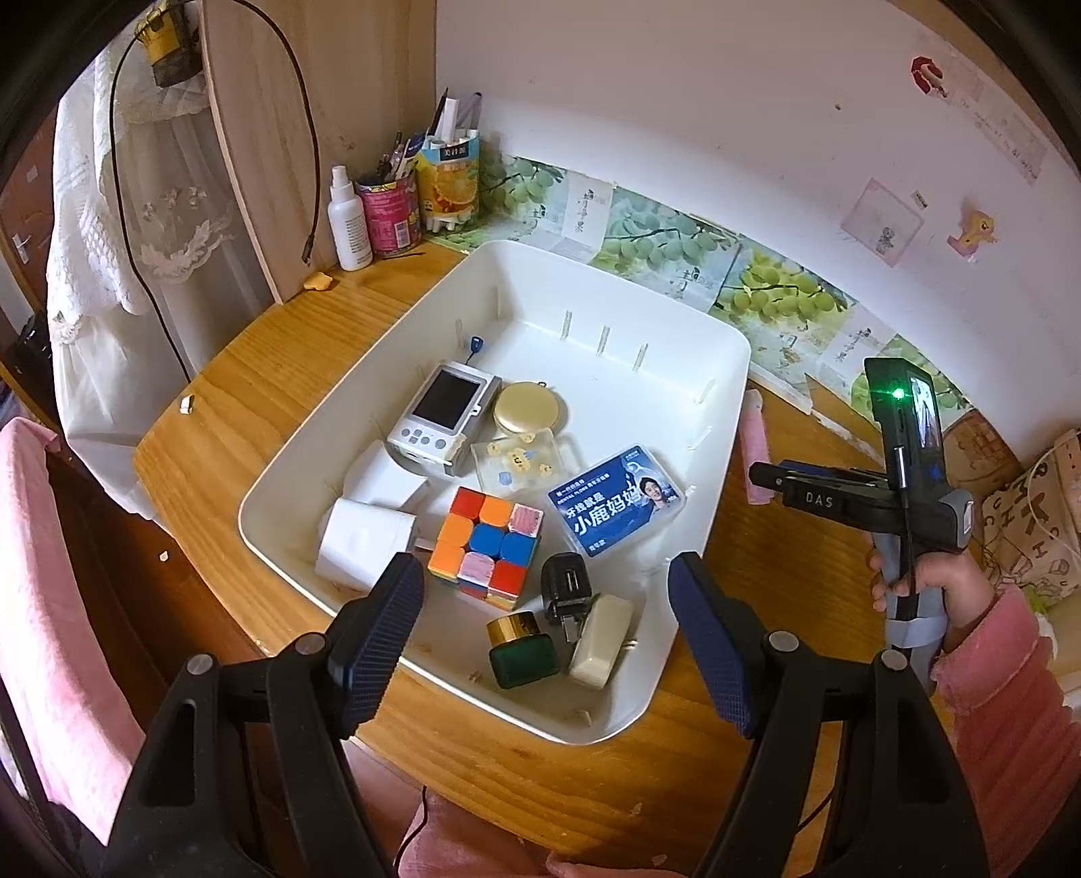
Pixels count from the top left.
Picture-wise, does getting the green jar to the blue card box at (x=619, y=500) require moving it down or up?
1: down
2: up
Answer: 2
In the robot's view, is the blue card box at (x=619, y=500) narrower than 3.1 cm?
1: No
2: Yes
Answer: 1
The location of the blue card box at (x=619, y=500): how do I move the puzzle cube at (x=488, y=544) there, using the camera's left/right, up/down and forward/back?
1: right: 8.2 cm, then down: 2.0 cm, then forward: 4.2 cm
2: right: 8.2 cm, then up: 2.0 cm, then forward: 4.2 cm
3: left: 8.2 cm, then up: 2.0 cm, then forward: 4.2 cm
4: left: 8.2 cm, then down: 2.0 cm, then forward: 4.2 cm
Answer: 2
